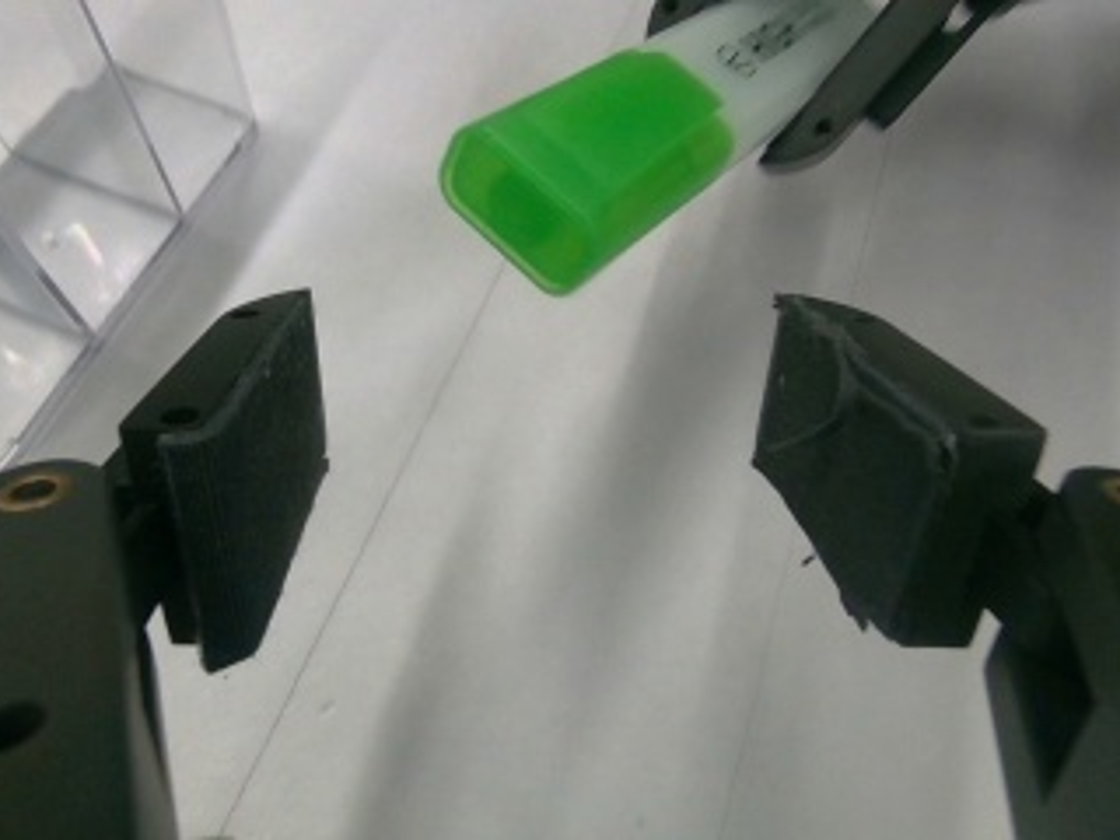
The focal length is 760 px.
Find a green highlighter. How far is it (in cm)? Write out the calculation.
Position in the image: (579, 166)
Edges: (620, 54), (715, 175)
Size in pixels = sqrt((715 - 620)^2 + (175 - 54)^2) = 154 px
True size ≈ 2.2 cm
Depth = focal length * true size / size in pixels = 760 * 2.2 / 154 = 10.9 cm
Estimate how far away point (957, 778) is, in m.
0.16
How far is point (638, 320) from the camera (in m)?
0.20
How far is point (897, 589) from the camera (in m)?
0.08
